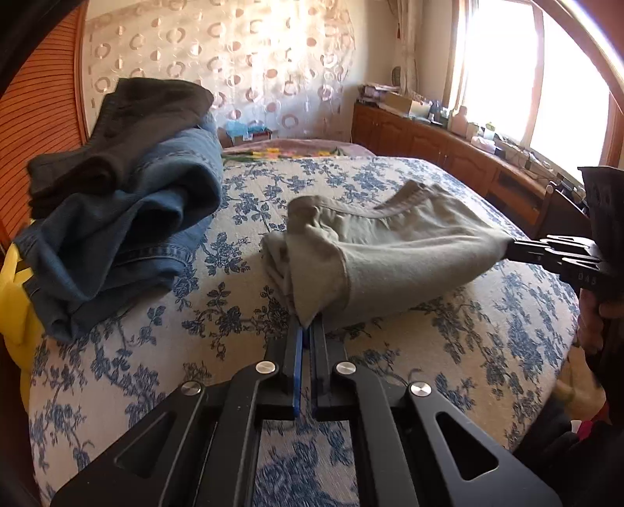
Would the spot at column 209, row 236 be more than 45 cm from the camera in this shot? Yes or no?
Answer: no
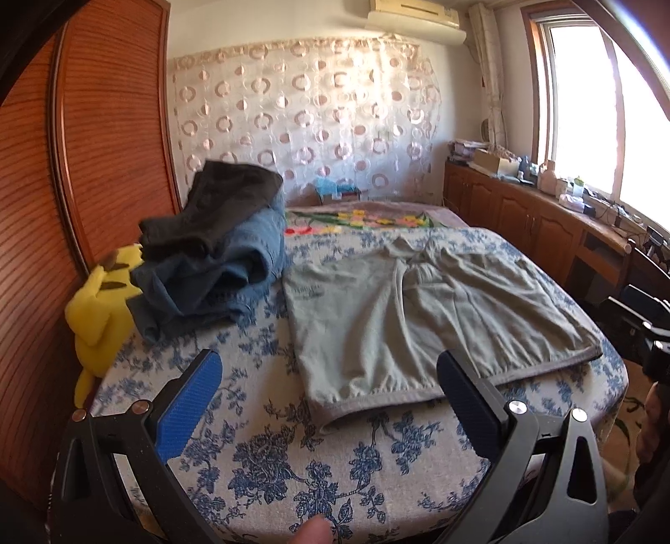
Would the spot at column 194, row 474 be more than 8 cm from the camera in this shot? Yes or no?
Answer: yes
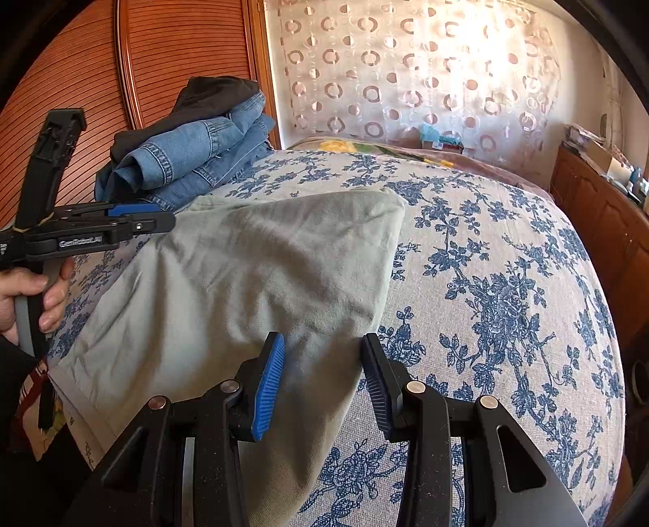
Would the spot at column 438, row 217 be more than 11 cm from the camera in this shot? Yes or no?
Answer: yes
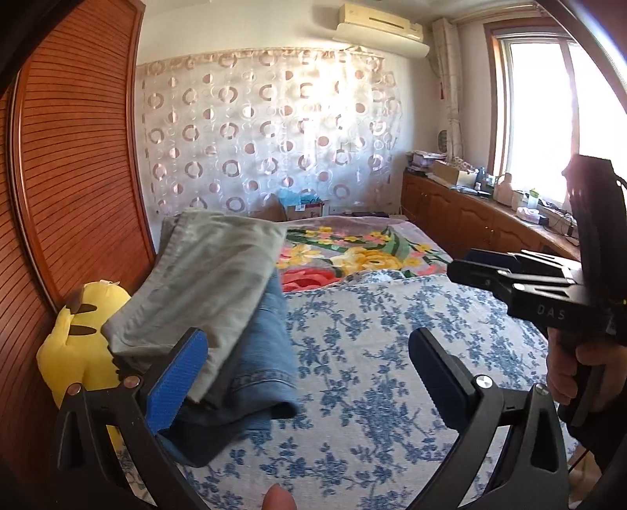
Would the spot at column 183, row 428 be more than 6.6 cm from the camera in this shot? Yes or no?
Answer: yes
